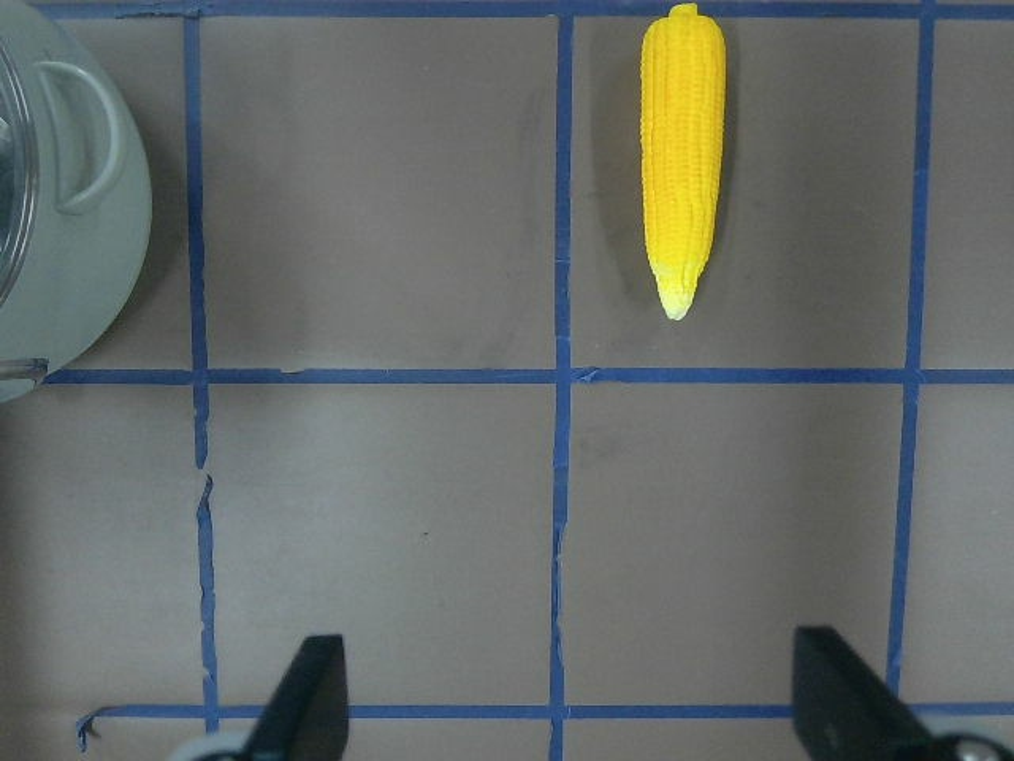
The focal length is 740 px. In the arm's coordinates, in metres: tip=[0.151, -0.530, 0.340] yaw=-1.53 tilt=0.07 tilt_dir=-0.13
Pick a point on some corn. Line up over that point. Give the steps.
Corn: pixel (685, 46)
Going straight down, the gripper lands at: (527, 453)
Offset right in the picture ~ 0.097 m
Offset up in the picture ~ 0.245 m
Picture right, in the arm's axes = (cos(yaw), sin(yaw)) = (cos(-1.53), sin(-1.53)) = (0.041, -0.999)
Picture up, in the arm's axes = (-sin(yaw), cos(yaw)) = (0.999, 0.041)
Move = offset right * picture right + offset up * picture up = 0.097 * (0.041, -0.999) + 0.245 * (0.999, 0.041) = (0.249, -0.087) m
New position = tip + move = (0.151, -0.530) + (0.249, -0.087) = (0.400, -0.617) m
Distance to move = sqrt(0.249**2 + (-0.087)**2) = 0.264 m
Lined up to begin with (within 0.02 m)? 0.264 >= 0.02, so no
